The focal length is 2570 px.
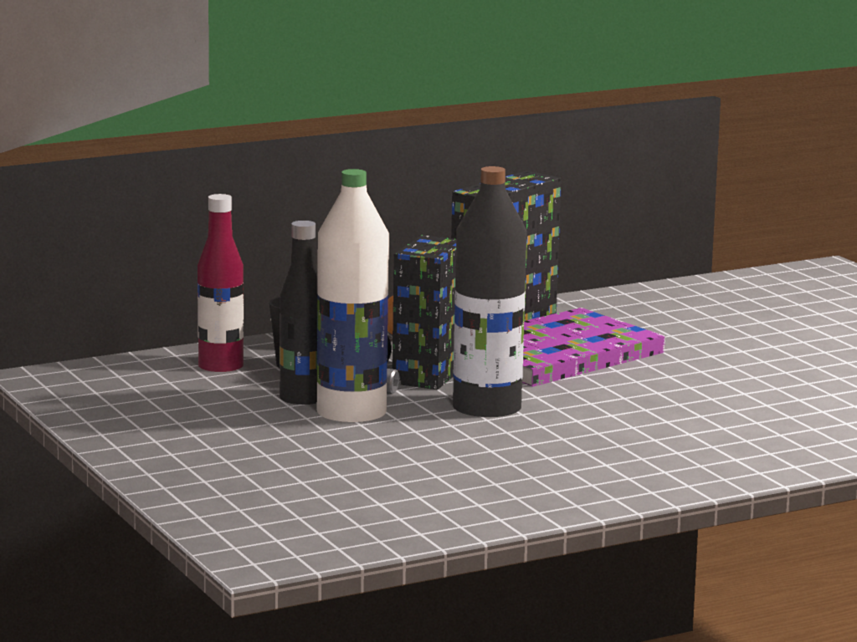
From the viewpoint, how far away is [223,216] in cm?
335.5

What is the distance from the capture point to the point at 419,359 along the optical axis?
3342 mm

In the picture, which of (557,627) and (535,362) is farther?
(557,627)

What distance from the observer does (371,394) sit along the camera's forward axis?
3.217 m

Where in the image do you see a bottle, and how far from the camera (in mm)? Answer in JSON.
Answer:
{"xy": [490, 303], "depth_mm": 3201}

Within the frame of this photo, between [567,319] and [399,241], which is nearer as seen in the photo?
[567,319]

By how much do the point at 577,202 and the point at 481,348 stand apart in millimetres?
1006

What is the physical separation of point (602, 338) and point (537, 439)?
35.6 centimetres

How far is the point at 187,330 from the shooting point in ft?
12.836

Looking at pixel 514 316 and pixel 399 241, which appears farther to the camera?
pixel 399 241

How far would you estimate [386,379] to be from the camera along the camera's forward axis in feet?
10.631

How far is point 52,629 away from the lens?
12.934ft

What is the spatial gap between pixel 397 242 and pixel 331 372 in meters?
0.861

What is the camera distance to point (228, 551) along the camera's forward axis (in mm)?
2807

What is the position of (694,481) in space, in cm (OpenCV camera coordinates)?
(31.4, 18.9, 304.1)

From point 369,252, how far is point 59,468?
0.915 meters

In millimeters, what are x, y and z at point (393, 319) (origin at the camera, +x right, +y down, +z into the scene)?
(-45, -2, 3339)

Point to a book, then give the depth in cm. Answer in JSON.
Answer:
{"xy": [582, 345], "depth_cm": 345.8}

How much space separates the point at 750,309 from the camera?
3.717 m
